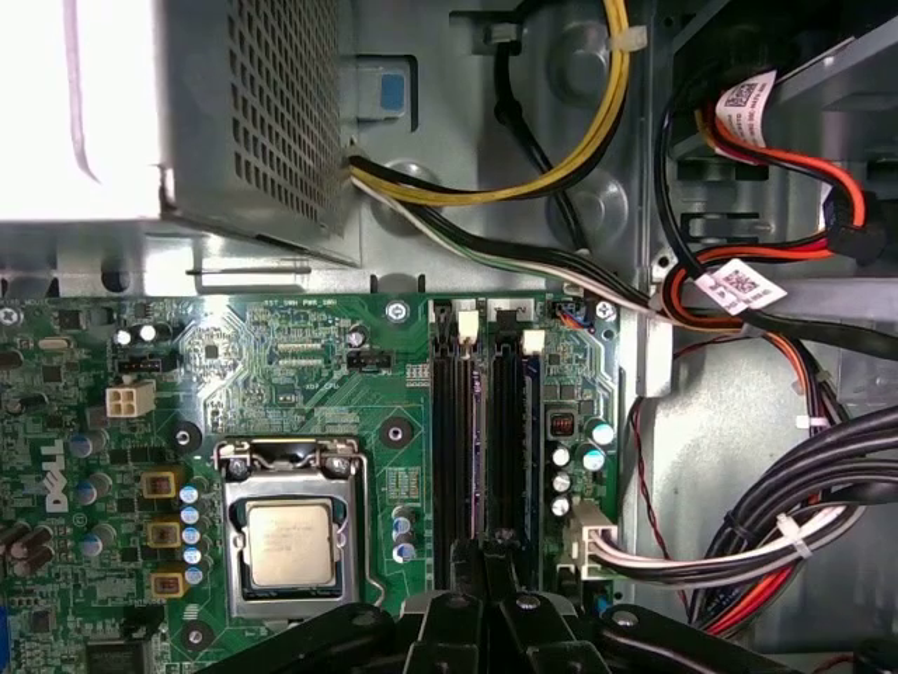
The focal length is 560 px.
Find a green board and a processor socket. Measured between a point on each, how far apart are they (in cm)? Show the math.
Green board: pixel (310, 381), depth: about 19.7 cm
Processor socket: pixel (288, 539), depth: about 19.6 cm
Gap in the image plane: about 5.7 cm
Depth gap = 19.7 - 19.6 = 0.1 cm
Total distance = sqrt(gap in the image plane^2 + depth gap^2) = sqrt(5.7^2 + 0.1^2) = 5.7 cm
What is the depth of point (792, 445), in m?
0.225
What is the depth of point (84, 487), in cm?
19.0
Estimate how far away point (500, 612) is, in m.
0.102
